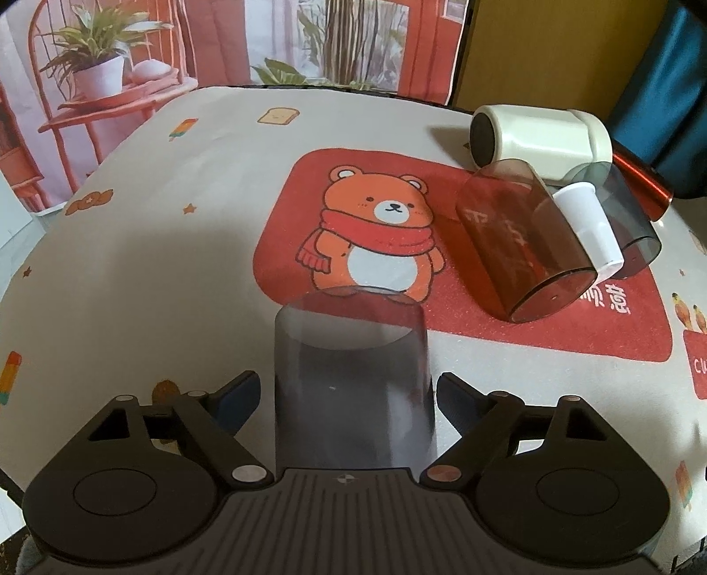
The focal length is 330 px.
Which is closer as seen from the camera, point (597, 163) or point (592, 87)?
point (597, 163)

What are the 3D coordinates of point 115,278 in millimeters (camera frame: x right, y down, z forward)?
(-164, -14, 192)

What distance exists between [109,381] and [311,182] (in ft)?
0.673

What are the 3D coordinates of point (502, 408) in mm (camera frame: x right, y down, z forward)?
(47, 33, 88)

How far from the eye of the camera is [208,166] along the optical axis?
262mm

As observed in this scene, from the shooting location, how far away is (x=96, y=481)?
1.78 inches

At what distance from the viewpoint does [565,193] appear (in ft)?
0.628

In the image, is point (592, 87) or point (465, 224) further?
point (592, 87)

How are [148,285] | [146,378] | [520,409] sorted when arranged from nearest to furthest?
[520,409], [146,378], [148,285]

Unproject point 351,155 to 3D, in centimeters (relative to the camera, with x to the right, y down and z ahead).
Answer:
(0.4, -12.9, 27.7)

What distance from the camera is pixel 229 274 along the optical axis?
7.84 inches

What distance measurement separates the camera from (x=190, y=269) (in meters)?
0.200

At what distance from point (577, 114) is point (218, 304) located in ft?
1.158

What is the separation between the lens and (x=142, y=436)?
0.217 feet

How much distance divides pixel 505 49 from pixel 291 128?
1.321ft

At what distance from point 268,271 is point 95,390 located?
136 mm

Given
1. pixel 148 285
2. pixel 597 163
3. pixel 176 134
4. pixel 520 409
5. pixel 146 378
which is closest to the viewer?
pixel 520 409

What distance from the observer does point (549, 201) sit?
17.0cm

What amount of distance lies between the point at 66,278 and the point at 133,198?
0.093 meters

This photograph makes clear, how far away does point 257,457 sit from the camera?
144 mm

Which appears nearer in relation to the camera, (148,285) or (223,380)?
(223,380)

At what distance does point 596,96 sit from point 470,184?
1.246 ft

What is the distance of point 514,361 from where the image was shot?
0.585 ft
